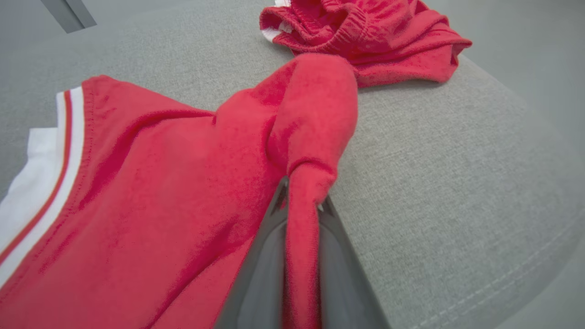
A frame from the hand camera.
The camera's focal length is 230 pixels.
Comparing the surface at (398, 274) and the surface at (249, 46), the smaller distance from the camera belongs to the surface at (398, 274).
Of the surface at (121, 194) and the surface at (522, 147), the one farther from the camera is the surface at (522, 147).
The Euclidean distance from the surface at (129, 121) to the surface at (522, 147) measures 26.1 cm.
